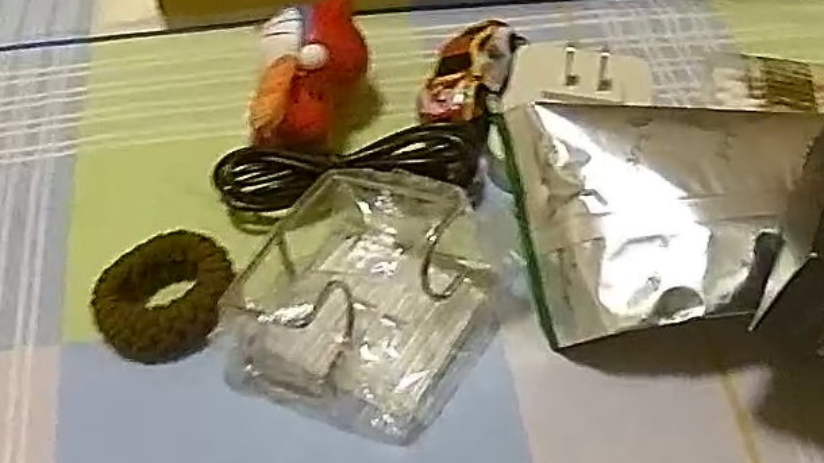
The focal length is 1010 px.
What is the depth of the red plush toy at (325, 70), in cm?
39.0
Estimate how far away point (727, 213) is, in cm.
31.2
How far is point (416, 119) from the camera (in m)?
0.403
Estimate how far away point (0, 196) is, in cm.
36.9
